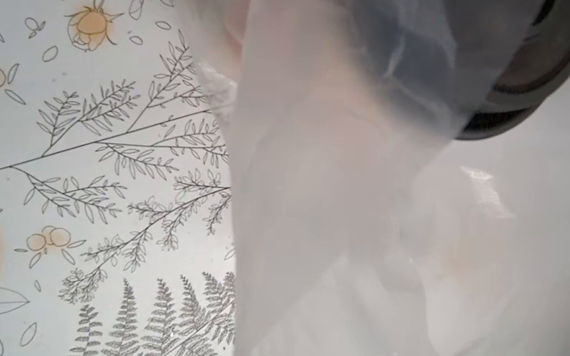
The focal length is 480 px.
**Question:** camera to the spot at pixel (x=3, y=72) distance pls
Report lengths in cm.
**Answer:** Somewhere near 23.9 cm.

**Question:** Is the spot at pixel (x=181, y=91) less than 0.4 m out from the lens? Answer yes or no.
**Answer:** Yes.

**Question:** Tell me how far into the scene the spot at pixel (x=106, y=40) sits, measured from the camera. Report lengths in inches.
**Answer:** 10.0 in.

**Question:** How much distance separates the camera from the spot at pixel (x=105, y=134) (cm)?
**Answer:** 26.1 cm or so.

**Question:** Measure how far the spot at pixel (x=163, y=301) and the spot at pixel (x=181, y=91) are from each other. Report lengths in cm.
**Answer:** 11.3 cm or so.

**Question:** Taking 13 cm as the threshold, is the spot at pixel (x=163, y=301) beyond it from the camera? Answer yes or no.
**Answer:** Yes.

